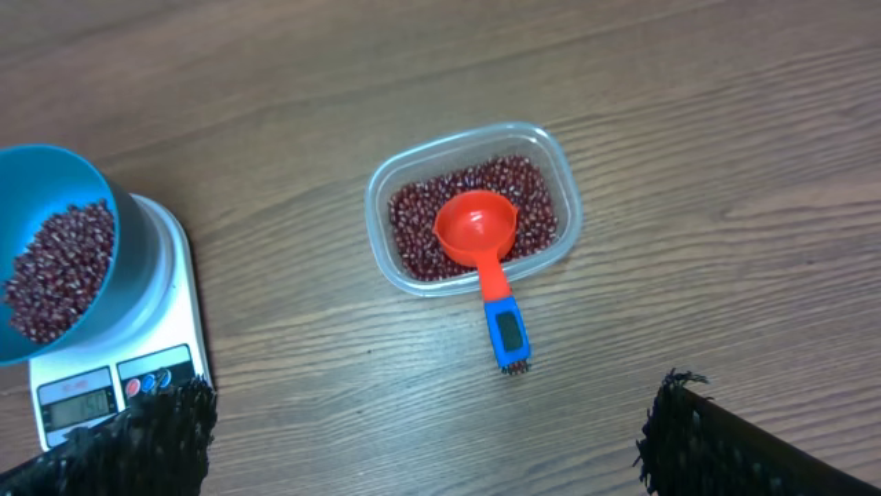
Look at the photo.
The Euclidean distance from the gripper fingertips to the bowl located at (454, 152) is 286 millimetres.
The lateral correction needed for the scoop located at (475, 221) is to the right.
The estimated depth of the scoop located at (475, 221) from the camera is 373 millimetres.
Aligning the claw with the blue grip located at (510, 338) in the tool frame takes 46 millimetres right and 102 millimetres down.
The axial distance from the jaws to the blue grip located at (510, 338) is 166 millimetres.
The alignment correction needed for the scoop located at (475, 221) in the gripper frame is 30 millimetres right and 65 millimetres down.
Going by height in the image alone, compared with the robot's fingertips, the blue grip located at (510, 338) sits higher.
